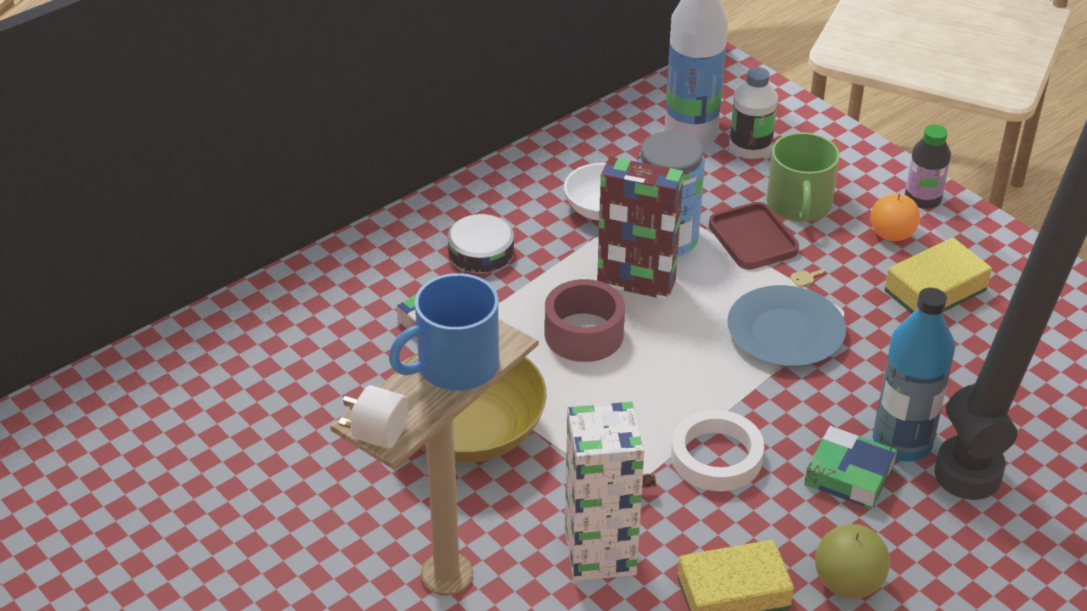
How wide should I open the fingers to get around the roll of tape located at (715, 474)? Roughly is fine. ~0.1 metres
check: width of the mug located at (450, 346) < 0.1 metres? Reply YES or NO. YES
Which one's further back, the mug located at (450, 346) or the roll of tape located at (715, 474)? the roll of tape
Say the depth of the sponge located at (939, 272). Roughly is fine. ~2.2 metres
